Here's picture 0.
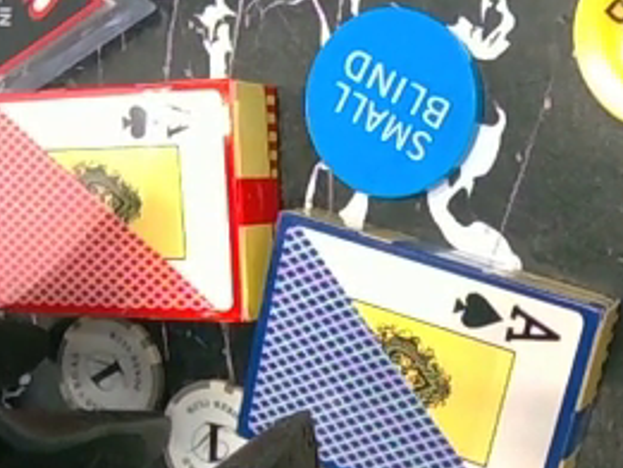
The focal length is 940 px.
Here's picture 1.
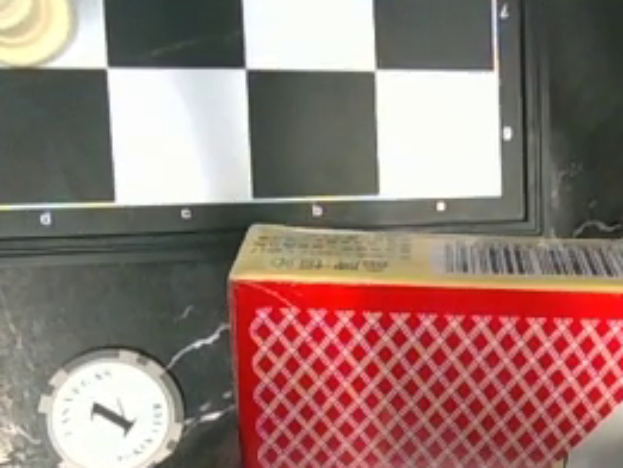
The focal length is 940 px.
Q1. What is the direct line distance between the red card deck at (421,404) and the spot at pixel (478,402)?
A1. 0.8 centimeters

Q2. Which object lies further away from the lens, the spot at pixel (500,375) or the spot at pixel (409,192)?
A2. The spot at pixel (409,192)

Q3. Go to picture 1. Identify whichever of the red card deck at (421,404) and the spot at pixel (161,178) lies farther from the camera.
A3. The spot at pixel (161,178)

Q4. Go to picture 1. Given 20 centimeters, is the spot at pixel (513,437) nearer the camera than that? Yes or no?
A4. Yes

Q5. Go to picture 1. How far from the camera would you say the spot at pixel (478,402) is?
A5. 12.8 centimeters

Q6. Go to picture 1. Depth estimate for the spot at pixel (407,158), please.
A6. 27.0 centimeters

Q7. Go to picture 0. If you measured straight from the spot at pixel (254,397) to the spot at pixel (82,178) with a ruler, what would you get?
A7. 8.2 centimeters

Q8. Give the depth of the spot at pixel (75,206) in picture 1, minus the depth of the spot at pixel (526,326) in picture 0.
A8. 3.8 centimeters

